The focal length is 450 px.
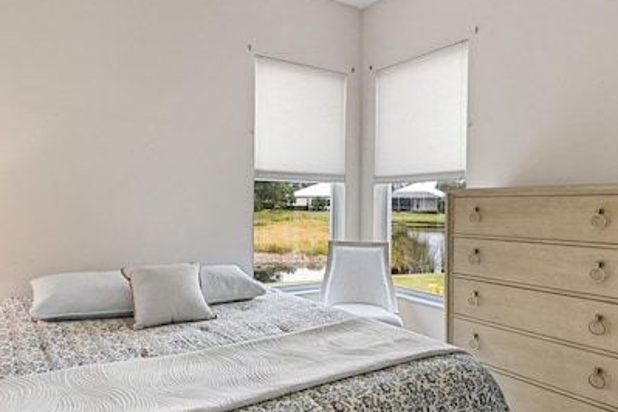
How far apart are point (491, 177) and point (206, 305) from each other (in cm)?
195

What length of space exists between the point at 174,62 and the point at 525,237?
240 centimetres

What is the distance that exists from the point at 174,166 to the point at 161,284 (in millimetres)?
1026

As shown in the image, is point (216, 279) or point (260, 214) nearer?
point (216, 279)

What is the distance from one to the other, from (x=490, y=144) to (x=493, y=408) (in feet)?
5.91

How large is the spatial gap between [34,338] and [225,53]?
2.25 metres

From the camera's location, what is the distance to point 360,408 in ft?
4.53

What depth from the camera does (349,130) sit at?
3.92m

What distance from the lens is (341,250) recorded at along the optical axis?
3.47 m

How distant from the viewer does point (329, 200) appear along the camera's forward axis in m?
3.94

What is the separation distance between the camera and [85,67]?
108 inches

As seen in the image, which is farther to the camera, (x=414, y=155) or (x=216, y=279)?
(x=414, y=155)

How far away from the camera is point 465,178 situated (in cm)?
316

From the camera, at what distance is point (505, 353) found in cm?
237

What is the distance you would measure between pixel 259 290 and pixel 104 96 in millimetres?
1560

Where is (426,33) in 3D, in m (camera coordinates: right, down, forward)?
(0.86, -1.27, 3.42)

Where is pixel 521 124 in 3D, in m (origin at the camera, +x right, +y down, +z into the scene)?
(1.27, -0.49, 2.84)

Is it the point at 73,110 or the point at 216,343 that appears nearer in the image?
the point at 216,343

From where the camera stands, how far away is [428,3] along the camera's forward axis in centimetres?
340

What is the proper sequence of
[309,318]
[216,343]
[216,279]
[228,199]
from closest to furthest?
[216,343]
[309,318]
[216,279]
[228,199]

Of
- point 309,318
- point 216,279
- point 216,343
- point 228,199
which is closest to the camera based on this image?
point 216,343

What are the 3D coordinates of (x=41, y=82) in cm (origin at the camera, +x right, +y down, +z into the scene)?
(-159, -73, 260)

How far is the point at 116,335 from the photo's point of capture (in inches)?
77.3
